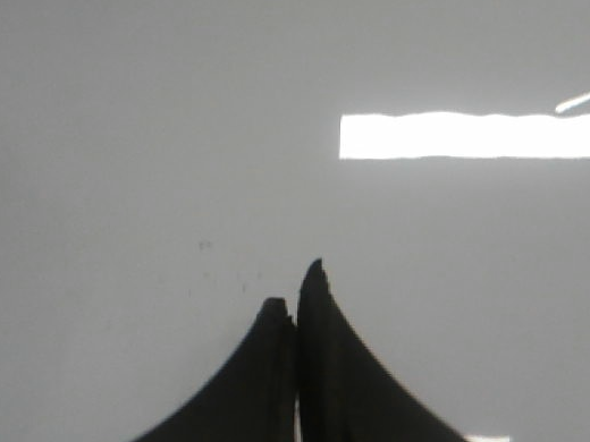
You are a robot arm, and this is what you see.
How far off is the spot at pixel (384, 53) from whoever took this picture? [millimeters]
Around 470 mm.
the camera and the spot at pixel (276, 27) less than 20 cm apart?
No.
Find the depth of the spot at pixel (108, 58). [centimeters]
Around 46.0 cm.
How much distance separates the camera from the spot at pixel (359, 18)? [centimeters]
Around 48.2 cm.
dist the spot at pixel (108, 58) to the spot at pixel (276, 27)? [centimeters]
Around 14.2 cm.
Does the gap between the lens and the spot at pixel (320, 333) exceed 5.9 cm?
Yes.
